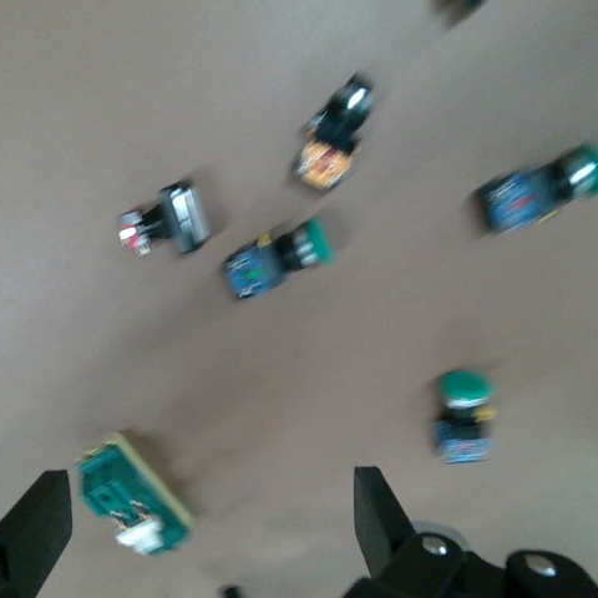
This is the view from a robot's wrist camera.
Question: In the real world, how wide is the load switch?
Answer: 53 mm

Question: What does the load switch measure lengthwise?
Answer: 121 mm

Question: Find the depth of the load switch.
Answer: 419 mm

